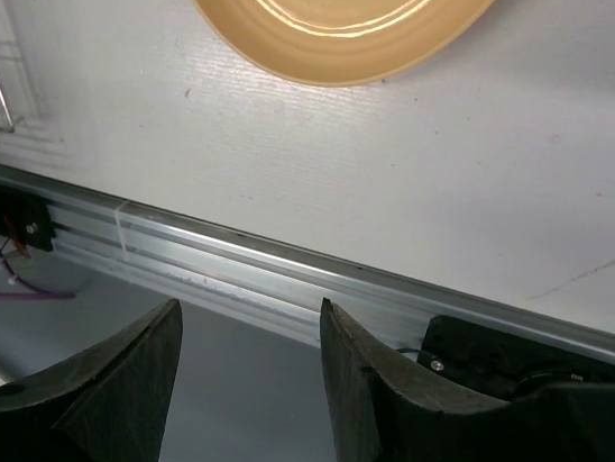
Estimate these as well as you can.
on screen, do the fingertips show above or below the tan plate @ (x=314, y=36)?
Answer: Below
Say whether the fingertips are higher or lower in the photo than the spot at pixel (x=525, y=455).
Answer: Higher
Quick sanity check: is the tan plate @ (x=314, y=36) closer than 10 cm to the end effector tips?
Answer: Nope
